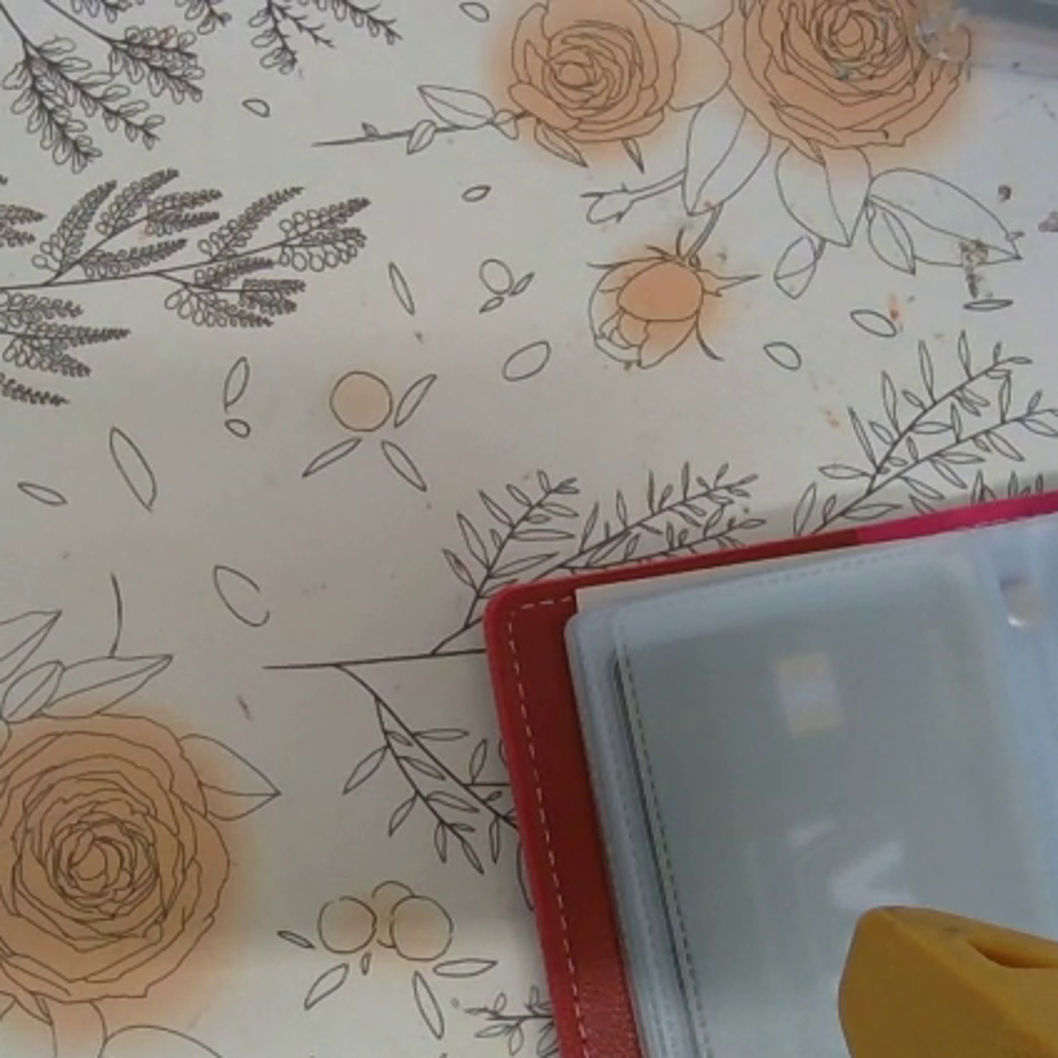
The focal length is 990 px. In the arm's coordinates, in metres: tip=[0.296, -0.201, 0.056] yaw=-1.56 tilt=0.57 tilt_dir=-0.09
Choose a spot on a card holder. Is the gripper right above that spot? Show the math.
Card holder: pixel (797, 824)
Going straight down, the gripper lands at: (385, 884)
Gap right in the picture ≈ 0.055 m
Gap up in the picture ≈ 0.008 m
Picture right, in the arm's axes = (cos(yaw), sin(yaw)) = (cos(-1.56), sin(-1.56)) = (0.011, -1.000)
Picture up, in the arm's axes = (-sin(yaw), cos(yaw)) = (1.000, 0.011)
Move = gap right * picture right + gap up * picture up = 0.055 * (0.011, -1.000) + 0.008 * (1.000, 0.011) = (0.009, -0.055) m
Target = tip + move = (0.296, -0.201) + (0.009, -0.055) = (0.305, -0.256) m
Length of the move = sqrt(0.009^2 + (-0.055)^2) = 0.056 m
Lined up (within 0.02 m)? 0.056 >= 0.02, so no
